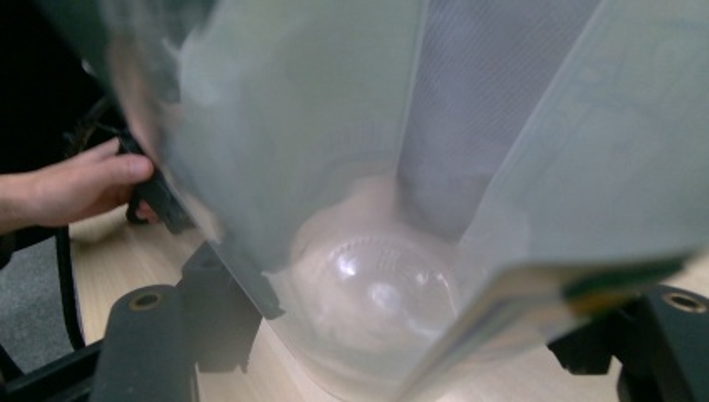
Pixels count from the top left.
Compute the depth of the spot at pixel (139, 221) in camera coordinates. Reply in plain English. About 0.37 m.
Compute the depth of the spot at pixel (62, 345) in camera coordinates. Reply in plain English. About 1.14 m.
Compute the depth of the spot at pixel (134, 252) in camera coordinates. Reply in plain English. About 0.35 m.
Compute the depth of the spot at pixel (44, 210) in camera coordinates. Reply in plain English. About 0.29 m.
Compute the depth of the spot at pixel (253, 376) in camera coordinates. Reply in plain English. About 0.24 m.
